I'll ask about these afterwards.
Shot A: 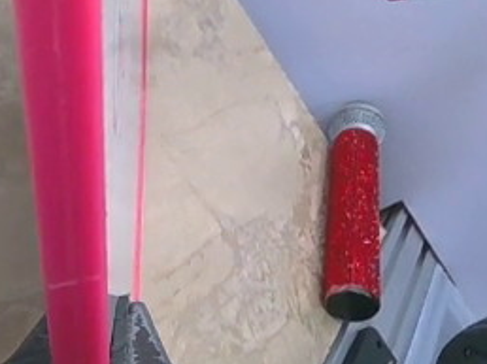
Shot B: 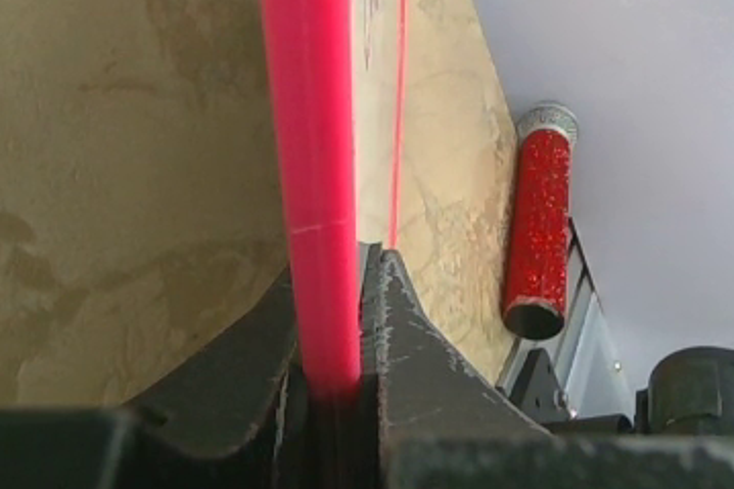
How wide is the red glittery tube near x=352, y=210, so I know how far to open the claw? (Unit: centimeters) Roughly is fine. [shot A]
Around 4 cm, I'd say.
